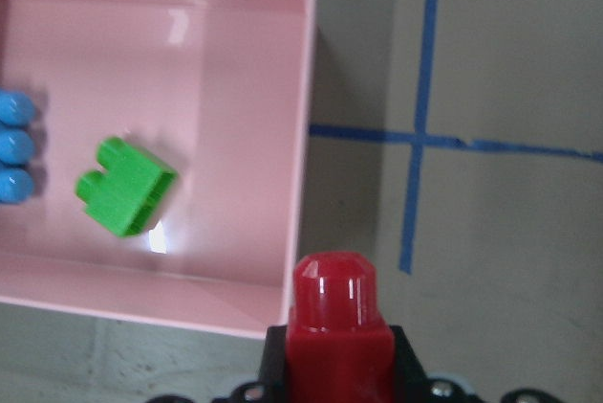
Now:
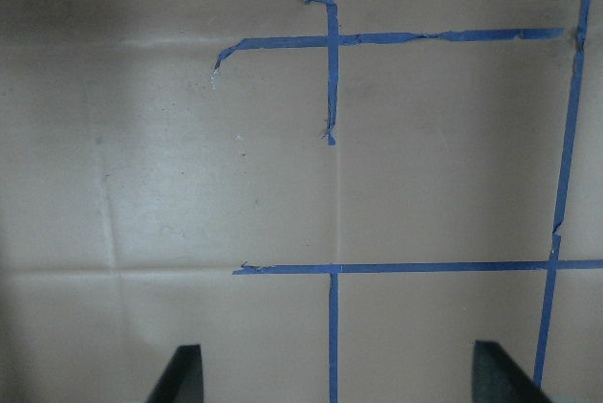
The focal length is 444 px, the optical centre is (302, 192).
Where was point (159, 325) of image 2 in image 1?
out of view
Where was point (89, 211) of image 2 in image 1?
out of view
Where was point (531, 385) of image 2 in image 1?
on the gripper
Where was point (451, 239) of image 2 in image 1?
out of view
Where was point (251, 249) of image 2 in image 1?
out of view
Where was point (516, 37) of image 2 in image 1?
out of view
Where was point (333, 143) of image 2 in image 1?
out of view
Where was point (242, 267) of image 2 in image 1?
out of view
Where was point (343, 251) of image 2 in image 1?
out of view
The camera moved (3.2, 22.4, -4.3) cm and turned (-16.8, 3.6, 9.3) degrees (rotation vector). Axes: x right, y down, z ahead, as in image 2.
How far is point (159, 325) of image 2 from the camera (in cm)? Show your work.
Same point in image 1: out of view, so can't triangulate
Estimated depth ≈ 52.3 cm
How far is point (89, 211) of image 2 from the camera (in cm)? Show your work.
Same point in image 1: out of view, so can't triangulate
Estimated depth ≈ 48.7 cm
